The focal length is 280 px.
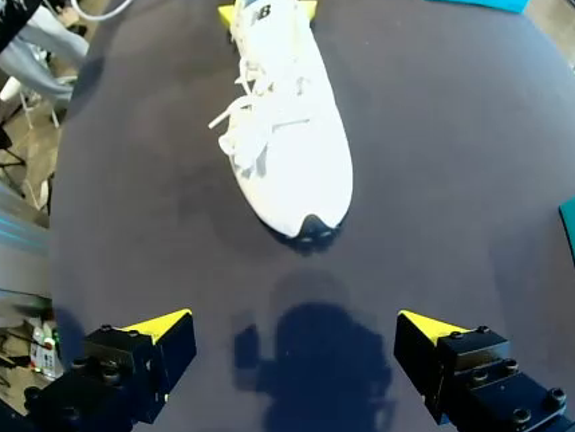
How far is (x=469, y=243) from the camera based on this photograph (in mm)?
234

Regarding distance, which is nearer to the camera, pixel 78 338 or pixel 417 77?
pixel 78 338

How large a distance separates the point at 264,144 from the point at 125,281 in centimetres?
19.9

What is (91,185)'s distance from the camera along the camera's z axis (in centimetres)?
28.9

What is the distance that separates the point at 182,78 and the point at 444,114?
1.079ft

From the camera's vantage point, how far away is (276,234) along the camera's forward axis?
253 millimetres

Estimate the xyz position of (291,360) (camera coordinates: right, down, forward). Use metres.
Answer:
(0.003, 0.124, 0.221)

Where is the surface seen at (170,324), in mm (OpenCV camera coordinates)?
(-43, 40, 93)

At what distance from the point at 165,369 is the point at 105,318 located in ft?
0.751

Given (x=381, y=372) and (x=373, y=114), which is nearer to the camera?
(x=381, y=372)

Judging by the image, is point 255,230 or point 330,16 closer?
point 255,230

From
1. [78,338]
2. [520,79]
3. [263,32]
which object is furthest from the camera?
[520,79]

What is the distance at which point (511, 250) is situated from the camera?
226 millimetres

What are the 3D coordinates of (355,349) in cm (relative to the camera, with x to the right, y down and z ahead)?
(5.8, 11.5, 21.9)

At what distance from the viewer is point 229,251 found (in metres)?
0.252

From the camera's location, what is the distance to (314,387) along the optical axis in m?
0.212

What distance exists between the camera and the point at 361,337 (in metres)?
0.221

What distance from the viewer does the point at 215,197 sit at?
10.57 inches

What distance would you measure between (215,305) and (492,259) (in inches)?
10.74

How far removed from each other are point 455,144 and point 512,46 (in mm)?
313

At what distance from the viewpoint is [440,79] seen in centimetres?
29.2

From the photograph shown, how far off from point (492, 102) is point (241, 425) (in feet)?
1.539

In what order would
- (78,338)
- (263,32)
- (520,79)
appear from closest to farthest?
1. (263,32)
2. (78,338)
3. (520,79)
